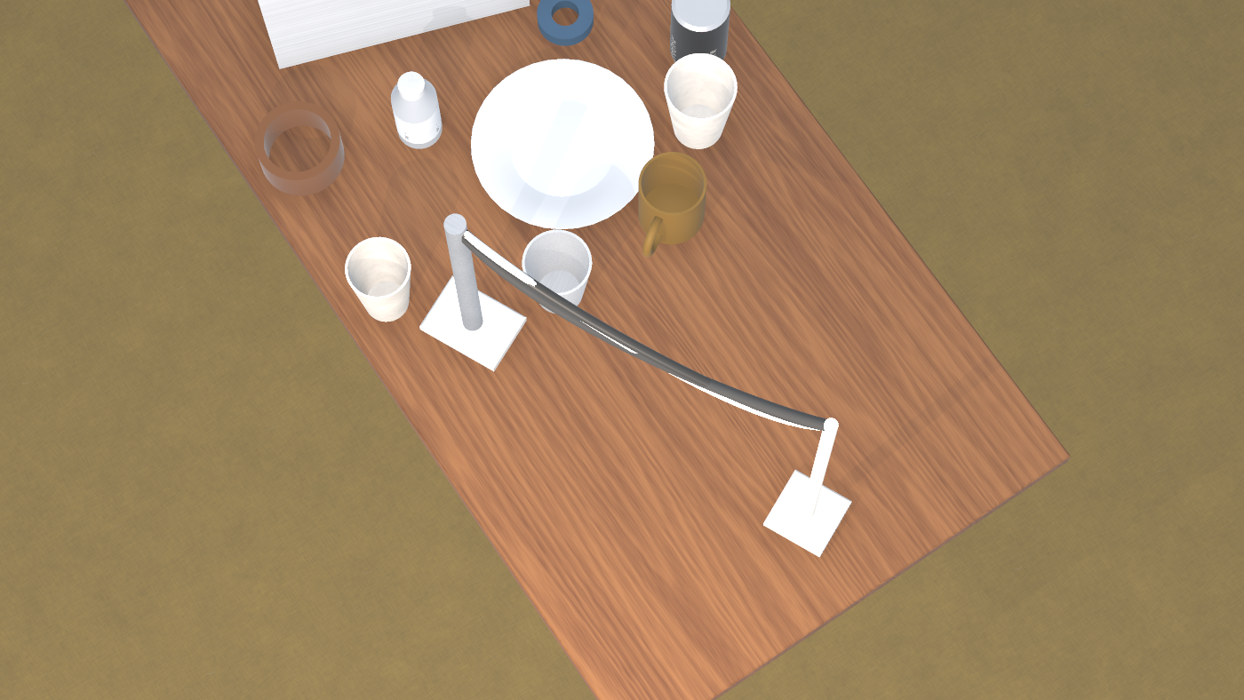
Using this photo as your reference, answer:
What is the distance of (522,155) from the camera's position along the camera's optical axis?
297.9 centimetres

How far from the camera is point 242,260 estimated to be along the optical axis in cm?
388.5

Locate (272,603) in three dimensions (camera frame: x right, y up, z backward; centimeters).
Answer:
(-50.0, -36.3, -372.8)

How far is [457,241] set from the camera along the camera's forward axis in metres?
2.625

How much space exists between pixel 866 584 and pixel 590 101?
641 mm

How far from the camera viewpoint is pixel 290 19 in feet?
9.533

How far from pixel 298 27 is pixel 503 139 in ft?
0.868

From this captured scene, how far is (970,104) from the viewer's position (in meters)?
3.959

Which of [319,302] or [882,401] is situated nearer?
[882,401]

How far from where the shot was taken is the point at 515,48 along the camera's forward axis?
119.04 inches

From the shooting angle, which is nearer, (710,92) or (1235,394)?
(710,92)

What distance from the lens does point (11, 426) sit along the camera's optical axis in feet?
12.494

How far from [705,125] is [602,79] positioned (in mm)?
166

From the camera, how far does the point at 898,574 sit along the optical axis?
285.0 cm

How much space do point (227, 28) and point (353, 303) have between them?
0.372 meters

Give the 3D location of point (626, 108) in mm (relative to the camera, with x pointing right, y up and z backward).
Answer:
(6, 277, -2986)
